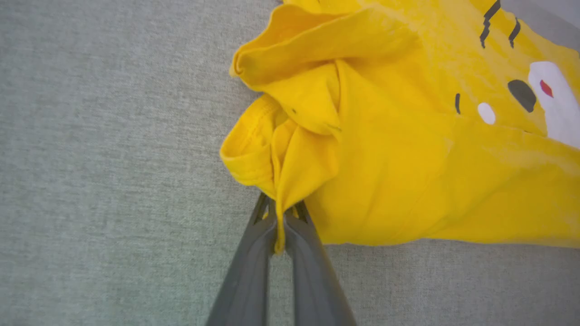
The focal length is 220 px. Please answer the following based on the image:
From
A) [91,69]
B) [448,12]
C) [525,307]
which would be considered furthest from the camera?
[448,12]

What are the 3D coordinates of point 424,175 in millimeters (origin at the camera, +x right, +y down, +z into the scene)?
(68, 10, 110)

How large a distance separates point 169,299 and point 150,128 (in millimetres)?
80

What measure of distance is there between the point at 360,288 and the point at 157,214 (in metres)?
0.11

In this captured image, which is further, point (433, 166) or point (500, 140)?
point (500, 140)

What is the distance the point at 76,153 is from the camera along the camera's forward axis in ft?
0.33

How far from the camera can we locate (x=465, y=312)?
13.3cm

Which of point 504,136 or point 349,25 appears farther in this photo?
point 504,136

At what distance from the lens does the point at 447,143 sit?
0.406 feet

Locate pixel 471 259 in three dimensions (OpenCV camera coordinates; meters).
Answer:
(0.119, 0.067, 0.139)

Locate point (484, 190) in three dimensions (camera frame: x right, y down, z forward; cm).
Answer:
(11.3, 2.0, 12.5)

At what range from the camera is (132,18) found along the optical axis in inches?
4.84

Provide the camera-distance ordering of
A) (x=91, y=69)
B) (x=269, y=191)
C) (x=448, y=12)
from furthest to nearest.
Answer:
1. (x=448, y=12)
2. (x=91, y=69)
3. (x=269, y=191)

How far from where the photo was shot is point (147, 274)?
9.9 cm

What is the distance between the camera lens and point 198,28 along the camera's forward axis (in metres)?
0.13

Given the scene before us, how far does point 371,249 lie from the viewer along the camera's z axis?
124mm

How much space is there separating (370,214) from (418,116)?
0.217ft

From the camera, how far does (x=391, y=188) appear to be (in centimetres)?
10.4

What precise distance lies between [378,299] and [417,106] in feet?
0.37

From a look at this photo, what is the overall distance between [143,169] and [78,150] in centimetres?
3.1

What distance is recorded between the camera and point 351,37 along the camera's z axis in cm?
10.6

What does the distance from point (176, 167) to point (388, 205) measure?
0.10 meters
